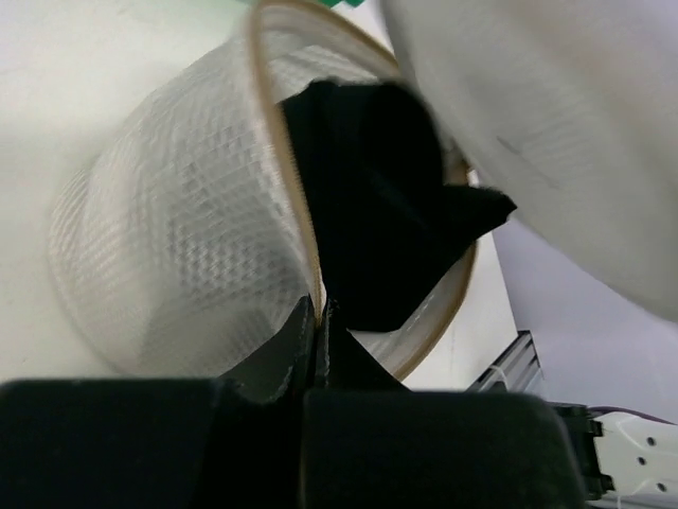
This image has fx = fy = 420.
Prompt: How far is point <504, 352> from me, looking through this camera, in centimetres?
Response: 65.2

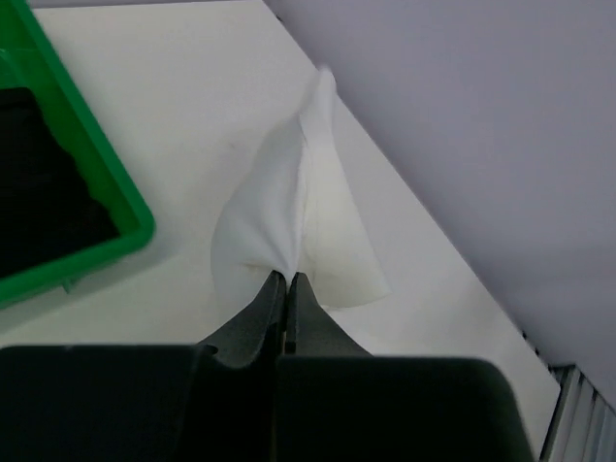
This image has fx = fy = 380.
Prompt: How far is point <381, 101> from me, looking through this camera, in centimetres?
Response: 56.3

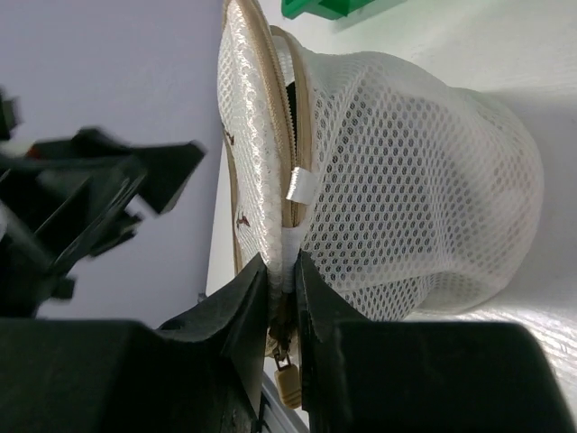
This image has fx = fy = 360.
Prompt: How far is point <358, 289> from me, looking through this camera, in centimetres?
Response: 15.1

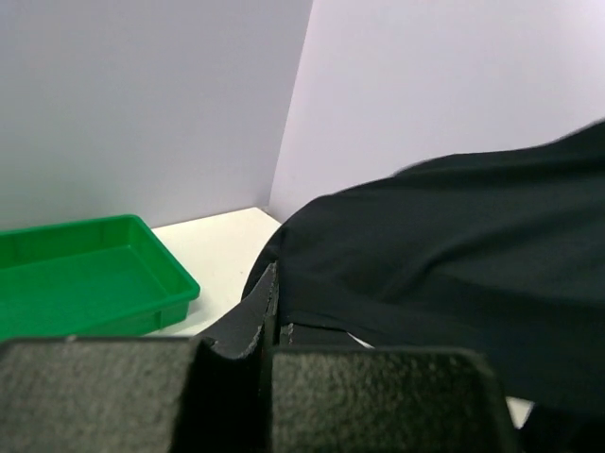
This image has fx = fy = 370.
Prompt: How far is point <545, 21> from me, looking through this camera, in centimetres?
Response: 52.7

